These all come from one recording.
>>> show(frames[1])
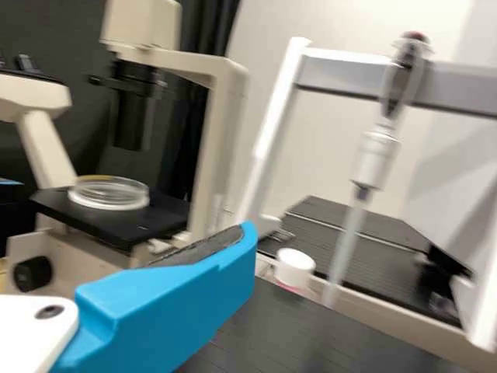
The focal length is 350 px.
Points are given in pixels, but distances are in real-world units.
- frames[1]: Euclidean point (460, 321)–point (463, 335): 2.0 cm
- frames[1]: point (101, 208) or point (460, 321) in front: point (460, 321)
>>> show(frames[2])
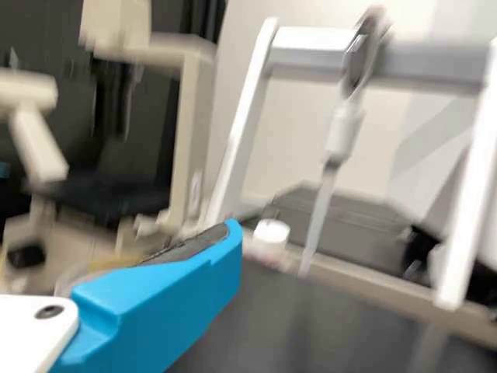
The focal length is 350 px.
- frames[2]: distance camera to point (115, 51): 45.8 cm
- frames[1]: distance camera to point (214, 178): 38.9 cm
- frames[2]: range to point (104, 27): 45.6 cm
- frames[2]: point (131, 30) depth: 46.4 cm
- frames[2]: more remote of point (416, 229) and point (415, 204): point (416, 229)
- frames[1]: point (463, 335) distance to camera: 34.7 cm
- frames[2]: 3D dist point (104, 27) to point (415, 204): 47.6 cm
